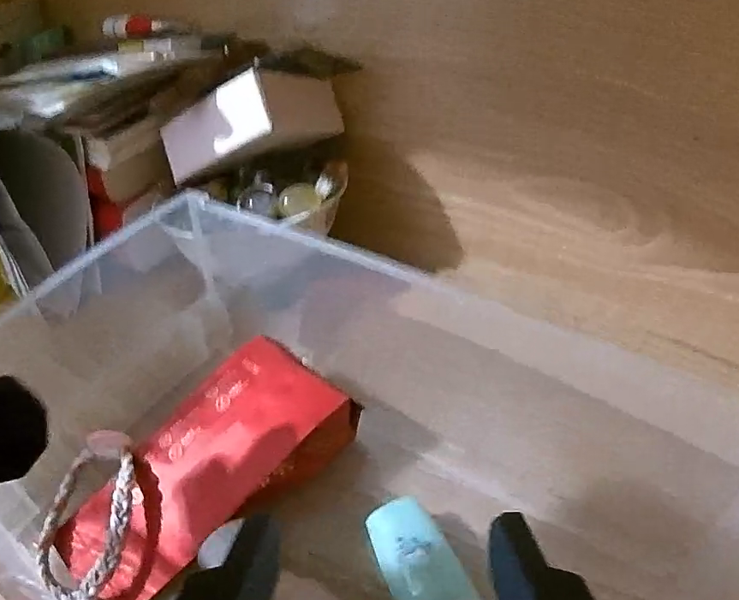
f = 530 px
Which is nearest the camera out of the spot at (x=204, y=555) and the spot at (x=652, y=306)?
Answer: spot at (x=204, y=555)
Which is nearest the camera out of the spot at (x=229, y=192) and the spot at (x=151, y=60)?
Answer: spot at (x=151, y=60)
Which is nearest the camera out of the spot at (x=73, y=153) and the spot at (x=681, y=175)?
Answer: spot at (x=681, y=175)
